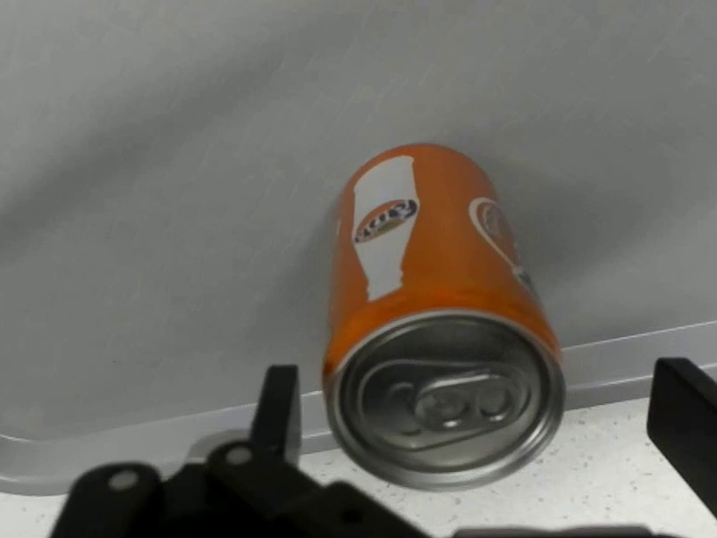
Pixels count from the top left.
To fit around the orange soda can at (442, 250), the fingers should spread 4.8 cm.
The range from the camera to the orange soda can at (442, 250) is 15.5 cm.
